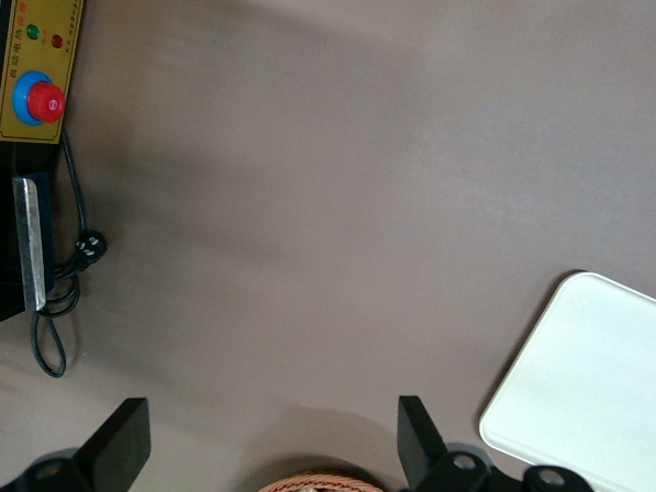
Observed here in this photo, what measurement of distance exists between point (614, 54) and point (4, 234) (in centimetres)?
69.0

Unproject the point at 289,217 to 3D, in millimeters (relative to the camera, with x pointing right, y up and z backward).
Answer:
(-46, 34, -512)

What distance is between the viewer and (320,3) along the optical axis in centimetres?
47.0

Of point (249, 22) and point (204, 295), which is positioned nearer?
point (249, 22)

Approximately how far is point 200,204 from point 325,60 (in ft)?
0.73

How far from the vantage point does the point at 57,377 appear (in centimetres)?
57.4

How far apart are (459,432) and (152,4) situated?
2.106ft

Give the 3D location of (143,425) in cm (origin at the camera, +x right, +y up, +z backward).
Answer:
(-5.7, -5.6, -13.0)

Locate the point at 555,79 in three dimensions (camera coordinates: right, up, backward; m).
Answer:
(0.251, 0.184, -0.472)

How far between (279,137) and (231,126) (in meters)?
0.06

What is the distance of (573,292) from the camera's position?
51.0cm

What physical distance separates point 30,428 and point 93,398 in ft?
0.38

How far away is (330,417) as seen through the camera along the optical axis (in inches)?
22.09

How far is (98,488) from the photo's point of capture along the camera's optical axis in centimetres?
10.1

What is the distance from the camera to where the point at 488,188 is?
1.628 feet

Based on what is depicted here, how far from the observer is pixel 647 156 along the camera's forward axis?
1.591ft

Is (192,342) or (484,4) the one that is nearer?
(484,4)

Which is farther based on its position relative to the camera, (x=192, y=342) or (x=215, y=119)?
(x=192, y=342)

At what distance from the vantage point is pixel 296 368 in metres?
0.55

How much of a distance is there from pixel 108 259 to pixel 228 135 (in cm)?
22.2

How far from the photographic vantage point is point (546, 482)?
8.9cm
